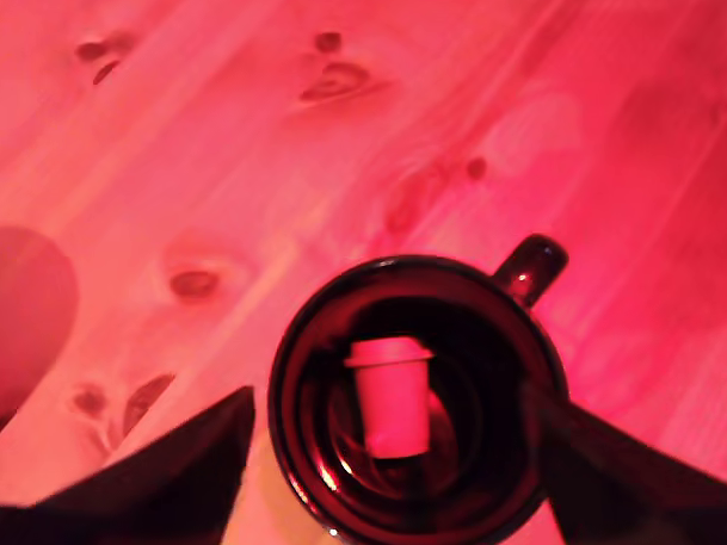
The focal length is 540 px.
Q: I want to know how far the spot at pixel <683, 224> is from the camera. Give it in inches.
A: 10.4 inches
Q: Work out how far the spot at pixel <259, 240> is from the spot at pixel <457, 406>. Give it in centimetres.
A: 12.3 centimetres
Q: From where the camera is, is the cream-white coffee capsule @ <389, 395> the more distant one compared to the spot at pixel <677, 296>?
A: No
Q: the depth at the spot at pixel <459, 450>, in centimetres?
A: 20.4 centimetres
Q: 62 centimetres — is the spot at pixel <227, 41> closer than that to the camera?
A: Yes
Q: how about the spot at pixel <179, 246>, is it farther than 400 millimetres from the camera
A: No
